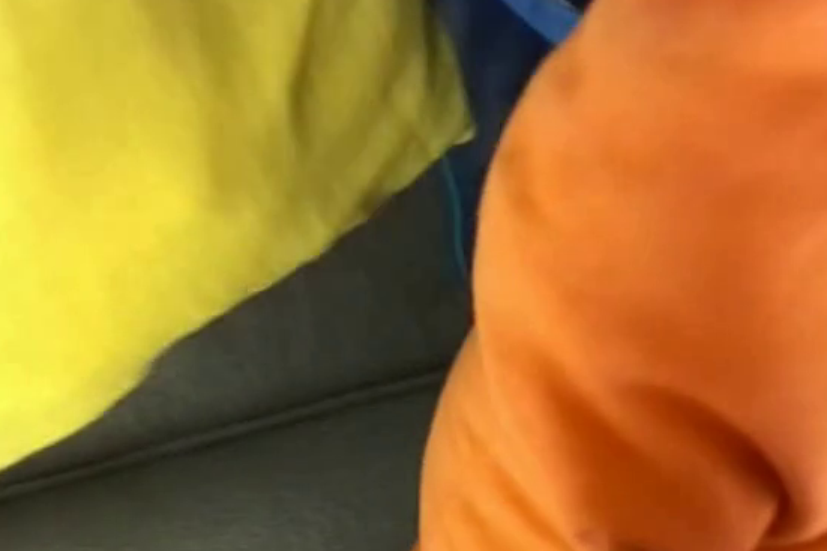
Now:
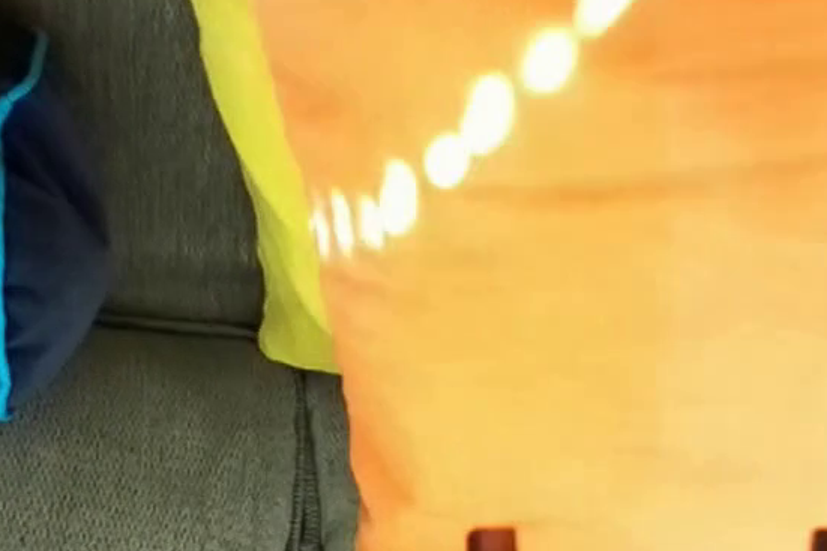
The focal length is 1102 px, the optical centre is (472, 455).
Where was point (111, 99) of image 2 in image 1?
out of view
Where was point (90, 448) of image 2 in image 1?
out of view
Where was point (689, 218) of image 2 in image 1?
out of view
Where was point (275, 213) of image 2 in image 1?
out of view
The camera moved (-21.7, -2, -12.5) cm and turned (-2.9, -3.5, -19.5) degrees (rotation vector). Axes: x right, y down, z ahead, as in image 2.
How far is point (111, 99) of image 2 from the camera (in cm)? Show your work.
Same point in image 1: out of view, so can't triangulate
Depth ~ 47.4 cm
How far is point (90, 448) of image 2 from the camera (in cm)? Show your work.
Same point in image 1: out of view, so can't triangulate
Depth ~ 50.8 cm
